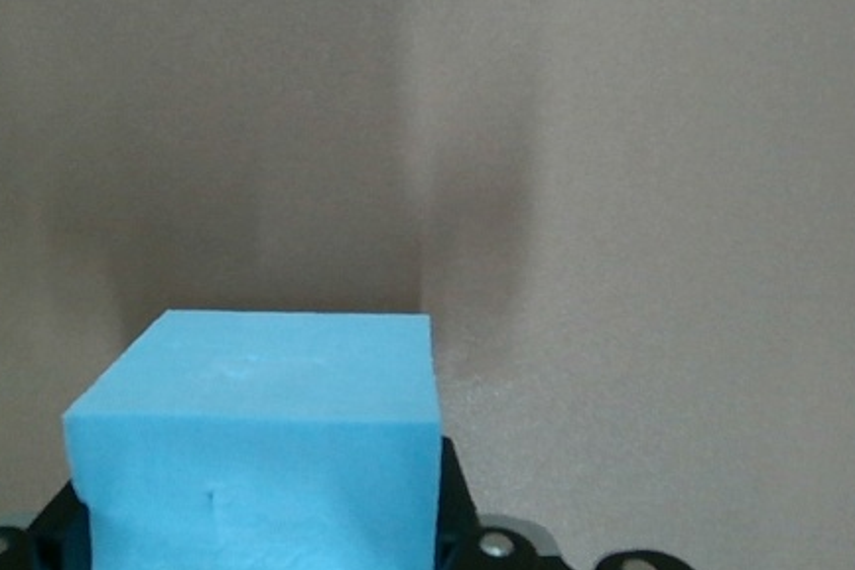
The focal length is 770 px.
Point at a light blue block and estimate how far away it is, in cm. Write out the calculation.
Pixel: (253, 450)
Edges: (79, 494), (436, 494)
Apparent span = 436 − 79 = 357 px
Real span ≈ 5.8 cm
Depth = focal length × real span / apparent span = 770 × 5.8 / 357 = 12.5 cm
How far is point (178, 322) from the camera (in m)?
0.167
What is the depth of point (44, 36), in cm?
17.7
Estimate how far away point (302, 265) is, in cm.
18.1
